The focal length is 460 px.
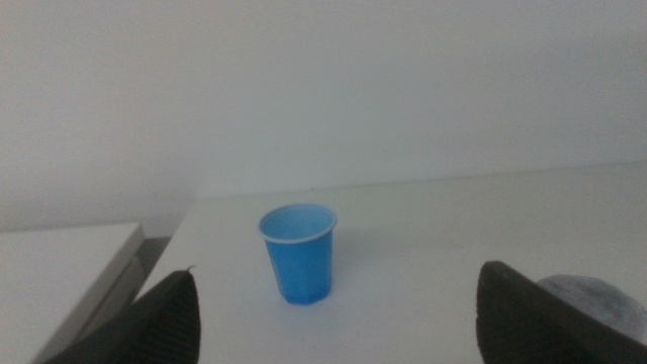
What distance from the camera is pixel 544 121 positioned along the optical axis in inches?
24.44

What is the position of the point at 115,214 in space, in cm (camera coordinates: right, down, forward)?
(-31.1, 4.5, 67.1)

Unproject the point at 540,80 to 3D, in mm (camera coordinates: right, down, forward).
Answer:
(275, -135, 596)

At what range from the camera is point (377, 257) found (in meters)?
0.477

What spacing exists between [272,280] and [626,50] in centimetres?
52.3

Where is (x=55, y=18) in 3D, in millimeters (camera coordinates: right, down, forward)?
(-330, -200, 553)

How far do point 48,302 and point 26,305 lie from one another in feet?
0.070

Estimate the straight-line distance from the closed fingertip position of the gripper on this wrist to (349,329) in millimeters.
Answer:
278

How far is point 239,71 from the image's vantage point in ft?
1.915

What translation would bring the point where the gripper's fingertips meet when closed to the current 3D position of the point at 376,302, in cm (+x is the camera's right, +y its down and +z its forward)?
(3.9, 7.7, 28.9)

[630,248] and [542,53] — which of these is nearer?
[630,248]

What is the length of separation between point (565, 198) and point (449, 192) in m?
0.137

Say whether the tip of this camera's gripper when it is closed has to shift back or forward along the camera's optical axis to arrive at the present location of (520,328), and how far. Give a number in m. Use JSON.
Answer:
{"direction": "back", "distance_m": 0.023}

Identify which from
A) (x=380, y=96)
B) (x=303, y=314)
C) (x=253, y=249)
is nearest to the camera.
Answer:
(x=303, y=314)

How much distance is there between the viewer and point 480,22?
56.4 centimetres

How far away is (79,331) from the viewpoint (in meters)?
0.439

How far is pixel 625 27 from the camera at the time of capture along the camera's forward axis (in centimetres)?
56.9

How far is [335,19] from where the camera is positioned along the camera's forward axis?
559mm

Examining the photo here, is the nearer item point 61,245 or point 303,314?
point 303,314

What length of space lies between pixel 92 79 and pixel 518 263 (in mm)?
546

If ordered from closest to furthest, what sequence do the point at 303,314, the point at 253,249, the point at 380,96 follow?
the point at 303,314 → the point at 253,249 → the point at 380,96

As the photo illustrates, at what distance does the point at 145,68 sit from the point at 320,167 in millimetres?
260

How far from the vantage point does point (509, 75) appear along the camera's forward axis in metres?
0.592

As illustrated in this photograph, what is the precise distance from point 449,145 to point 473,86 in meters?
0.084

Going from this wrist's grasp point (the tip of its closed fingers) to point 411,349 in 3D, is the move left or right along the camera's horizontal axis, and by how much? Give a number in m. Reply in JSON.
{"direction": "right", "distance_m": 0.061}

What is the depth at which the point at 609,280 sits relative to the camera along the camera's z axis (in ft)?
1.339

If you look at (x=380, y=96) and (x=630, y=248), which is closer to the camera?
(x=630, y=248)
